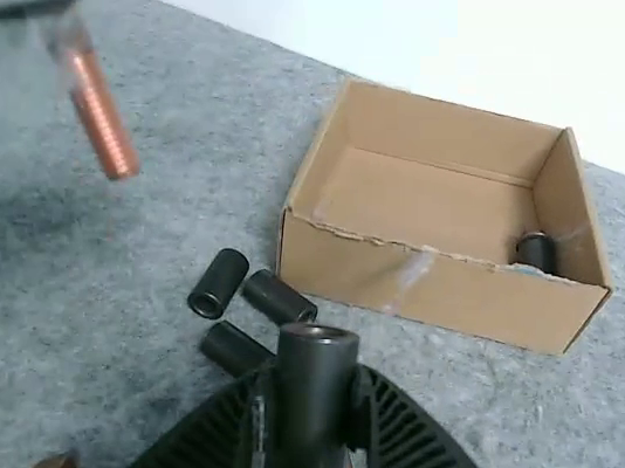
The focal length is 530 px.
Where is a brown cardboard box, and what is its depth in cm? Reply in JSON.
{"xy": [420, 281], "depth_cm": 24.8}
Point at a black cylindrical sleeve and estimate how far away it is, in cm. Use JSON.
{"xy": [307, 433], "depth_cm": 11.7}
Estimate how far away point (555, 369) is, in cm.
26.2
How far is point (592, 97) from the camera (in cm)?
39.9
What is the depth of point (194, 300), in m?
0.25
